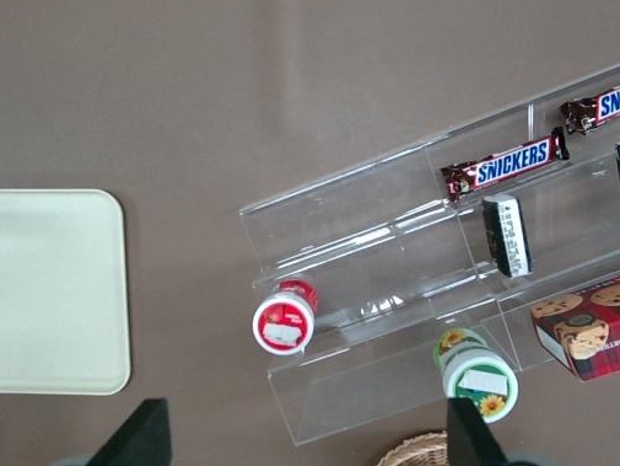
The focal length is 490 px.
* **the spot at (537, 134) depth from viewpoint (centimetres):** 53
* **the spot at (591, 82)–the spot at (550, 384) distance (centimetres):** 35
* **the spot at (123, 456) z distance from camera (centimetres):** 12
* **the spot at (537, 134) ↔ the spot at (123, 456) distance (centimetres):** 53
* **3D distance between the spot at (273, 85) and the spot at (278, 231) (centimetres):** 17
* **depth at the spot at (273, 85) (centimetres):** 56
